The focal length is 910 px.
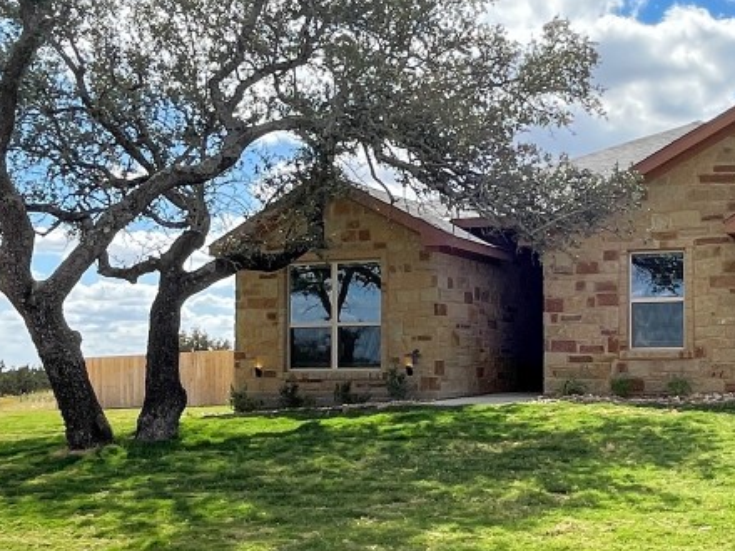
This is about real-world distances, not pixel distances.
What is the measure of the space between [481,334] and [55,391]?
744 centimetres

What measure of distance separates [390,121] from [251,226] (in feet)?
15.9

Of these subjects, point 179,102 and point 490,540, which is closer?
point 490,540

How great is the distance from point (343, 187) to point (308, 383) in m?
4.06

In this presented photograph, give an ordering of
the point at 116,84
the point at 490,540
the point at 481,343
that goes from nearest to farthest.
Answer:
the point at 490,540 < the point at 116,84 < the point at 481,343

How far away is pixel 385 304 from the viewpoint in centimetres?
1659

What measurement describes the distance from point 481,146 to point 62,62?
6404 millimetres

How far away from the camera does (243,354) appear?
17.9 m

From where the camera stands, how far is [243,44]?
13.8 m

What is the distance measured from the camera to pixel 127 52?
1497 centimetres

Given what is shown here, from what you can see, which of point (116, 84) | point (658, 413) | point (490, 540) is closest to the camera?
point (490, 540)

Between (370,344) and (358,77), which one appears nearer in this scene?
(358,77)

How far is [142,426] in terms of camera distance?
13.7 metres

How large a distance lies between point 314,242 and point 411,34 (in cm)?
378

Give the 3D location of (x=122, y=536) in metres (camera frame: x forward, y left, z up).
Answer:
(7.61, 1.90, -2.10)

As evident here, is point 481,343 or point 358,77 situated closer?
point 358,77

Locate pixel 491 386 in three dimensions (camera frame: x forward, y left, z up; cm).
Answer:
(1753, -243, -216)

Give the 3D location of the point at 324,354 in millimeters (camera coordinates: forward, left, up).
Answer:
(17264, 716, -1496)

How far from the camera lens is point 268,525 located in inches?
298

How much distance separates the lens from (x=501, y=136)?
14.0m

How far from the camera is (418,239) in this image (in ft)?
53.1

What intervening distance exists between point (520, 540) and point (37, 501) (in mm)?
5303

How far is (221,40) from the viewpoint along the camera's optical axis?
47.2 feet
